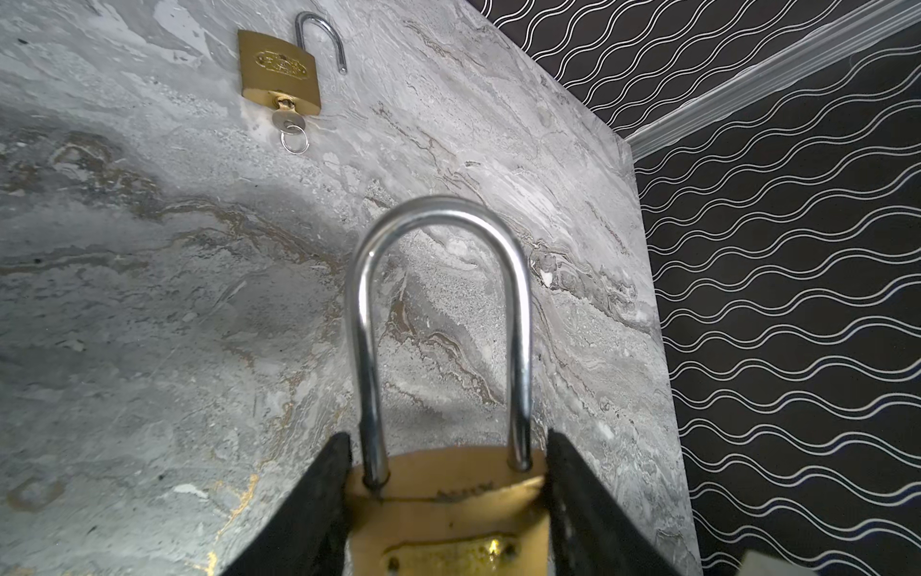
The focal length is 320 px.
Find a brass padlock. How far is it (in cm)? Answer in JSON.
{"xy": [446, 509], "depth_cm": 6.8}
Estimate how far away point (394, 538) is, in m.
0.068
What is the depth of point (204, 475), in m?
0.160
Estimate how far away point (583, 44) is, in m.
0.491
